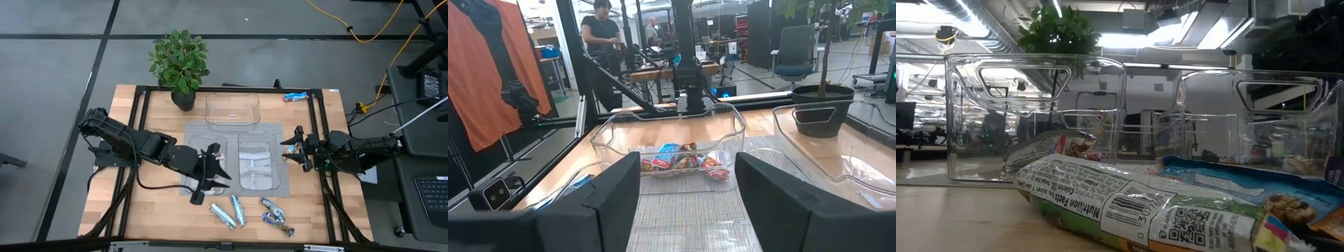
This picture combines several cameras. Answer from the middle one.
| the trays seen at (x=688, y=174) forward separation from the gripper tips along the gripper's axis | 263 mm |
